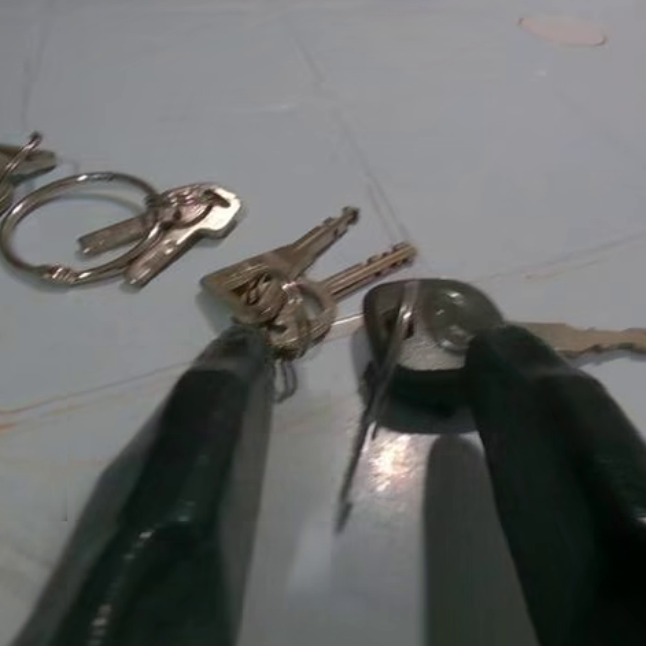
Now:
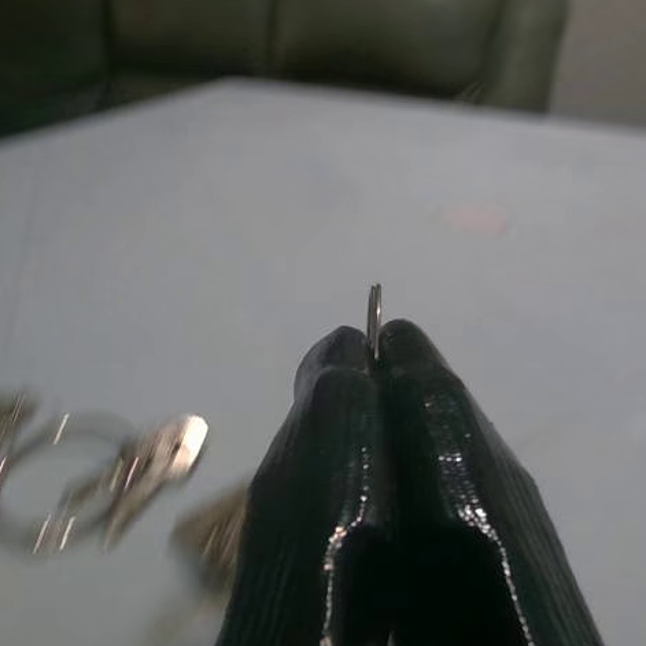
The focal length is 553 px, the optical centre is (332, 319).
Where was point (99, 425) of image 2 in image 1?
[127, 178]
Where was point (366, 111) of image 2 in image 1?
out of view
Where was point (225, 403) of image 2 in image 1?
[270, 171]
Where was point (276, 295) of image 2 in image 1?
[334, 79]
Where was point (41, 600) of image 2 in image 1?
[55, 329]
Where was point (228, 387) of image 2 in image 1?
[274, 157]
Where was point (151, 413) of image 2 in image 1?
[186, 172]
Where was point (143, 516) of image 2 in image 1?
[171, 265]
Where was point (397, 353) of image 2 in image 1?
on the gripper
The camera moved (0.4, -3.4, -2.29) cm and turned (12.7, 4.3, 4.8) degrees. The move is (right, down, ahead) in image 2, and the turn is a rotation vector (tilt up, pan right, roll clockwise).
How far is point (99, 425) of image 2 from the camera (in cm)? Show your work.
In image 1: (127, 178)
Lens distortion: small
With the camera's turn undone = (127, 178) rotated by (-12.7, -4.3, -4.8) degrees = (79, 320)
Parallax in y = 320 − 425 = -105 px
Pixels from centre = 320 − 319 = 1 px
Depth = (focal length × move down − pixels from centre × move ahead) ÷ parallax = (553 × (-3.4) − 1 × (-2.29)) ÷ (-105) = (-1880.2 − (-2.29)) ÷ (-105) = -1877.91 ÷ (-105) = 17.9 cm
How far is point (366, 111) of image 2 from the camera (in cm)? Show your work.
In image 1: out of view, so can't triangulate
Depth ≈ 71.4 cm
